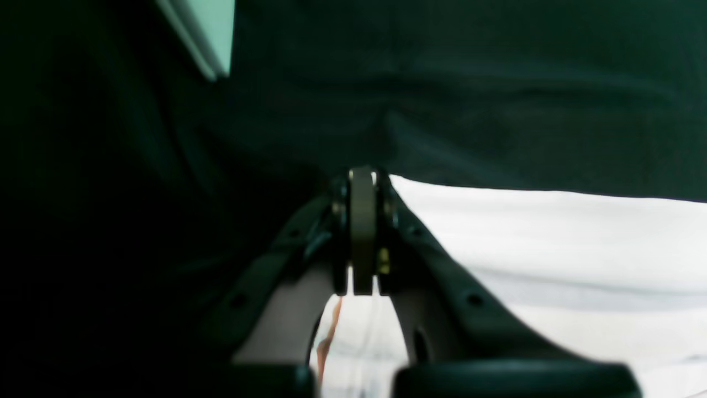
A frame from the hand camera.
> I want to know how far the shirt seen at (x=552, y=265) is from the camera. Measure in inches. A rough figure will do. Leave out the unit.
9
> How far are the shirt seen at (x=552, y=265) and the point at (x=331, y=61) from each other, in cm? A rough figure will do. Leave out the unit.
24
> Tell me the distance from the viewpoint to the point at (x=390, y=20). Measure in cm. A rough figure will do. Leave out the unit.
26
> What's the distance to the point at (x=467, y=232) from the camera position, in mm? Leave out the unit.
237
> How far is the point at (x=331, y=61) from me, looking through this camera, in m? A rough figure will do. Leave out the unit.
0.25
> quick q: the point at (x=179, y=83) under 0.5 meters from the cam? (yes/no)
Yes
